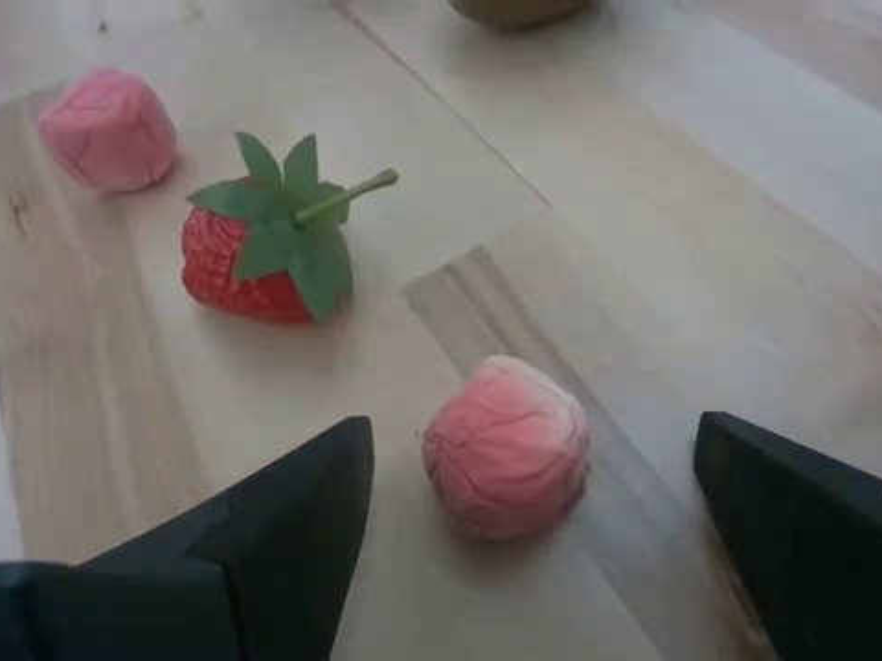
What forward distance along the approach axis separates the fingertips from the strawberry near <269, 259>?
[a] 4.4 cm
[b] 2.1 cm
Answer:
b
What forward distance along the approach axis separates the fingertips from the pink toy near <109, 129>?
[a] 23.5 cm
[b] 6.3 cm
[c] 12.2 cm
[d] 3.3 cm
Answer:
b
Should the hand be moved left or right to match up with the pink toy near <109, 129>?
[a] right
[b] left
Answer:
b
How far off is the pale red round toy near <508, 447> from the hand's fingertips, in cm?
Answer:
1.4 cm
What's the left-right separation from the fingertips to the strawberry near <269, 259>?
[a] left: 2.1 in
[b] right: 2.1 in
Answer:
a
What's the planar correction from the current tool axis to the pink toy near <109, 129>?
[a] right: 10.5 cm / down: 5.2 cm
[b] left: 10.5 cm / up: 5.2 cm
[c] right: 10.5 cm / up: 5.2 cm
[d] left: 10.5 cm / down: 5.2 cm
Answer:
b
